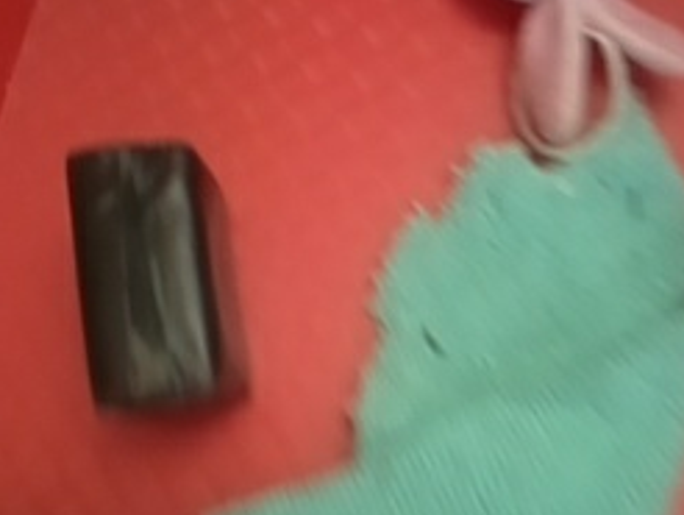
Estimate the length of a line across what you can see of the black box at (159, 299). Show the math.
Physical span ≈ 4.8 cm
Edge pixels: (140, 143), (173, 414)
Span in pixels = √((173 - 140)² + (414 - 143)²) = 273 px
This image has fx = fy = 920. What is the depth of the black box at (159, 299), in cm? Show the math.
Depth = focal length × physical span / span in pixels = 920 × 4.8 / 273 = 16.2 cm
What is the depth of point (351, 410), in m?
0.184
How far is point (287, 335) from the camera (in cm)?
19.0
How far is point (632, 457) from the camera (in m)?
0.179
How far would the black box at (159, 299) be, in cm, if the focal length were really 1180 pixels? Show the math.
Depth = focal length × physical span / span in pixels = 1180 × 4.8 / 273 = 20.7 cm
